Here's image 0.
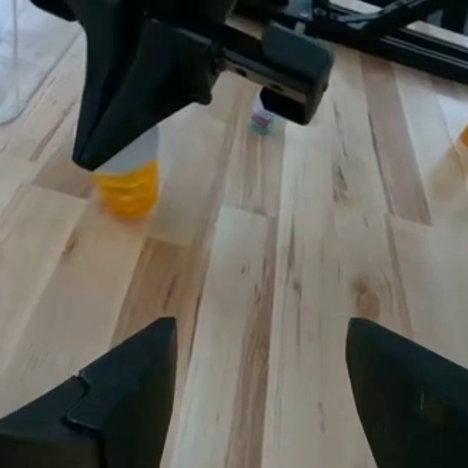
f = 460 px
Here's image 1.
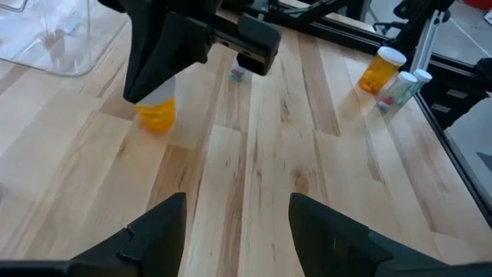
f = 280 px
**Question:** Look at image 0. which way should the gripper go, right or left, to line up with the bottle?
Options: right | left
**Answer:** left

